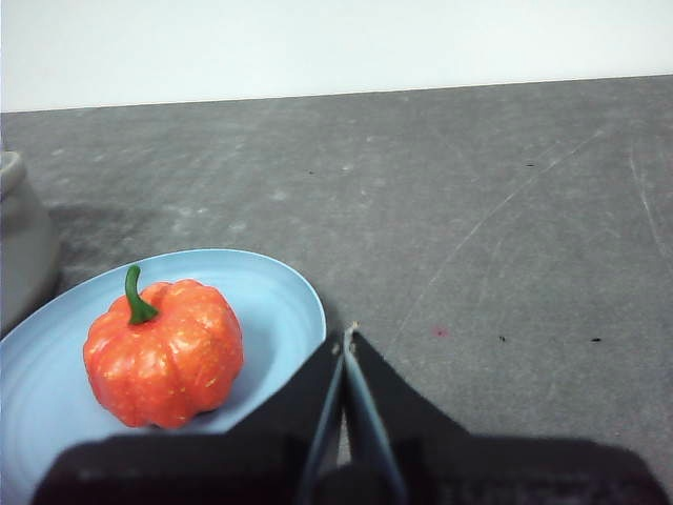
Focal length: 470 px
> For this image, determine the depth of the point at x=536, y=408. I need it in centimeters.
Looks like 24.5 centimeters.
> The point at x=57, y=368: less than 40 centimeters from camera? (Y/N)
Y
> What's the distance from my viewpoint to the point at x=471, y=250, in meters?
It's 0.362 meters away.
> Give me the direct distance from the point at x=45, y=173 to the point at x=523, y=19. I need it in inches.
It's about 25.6 inches.
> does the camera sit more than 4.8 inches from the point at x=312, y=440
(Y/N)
N
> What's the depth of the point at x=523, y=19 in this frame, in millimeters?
650 millimeters, roughly.
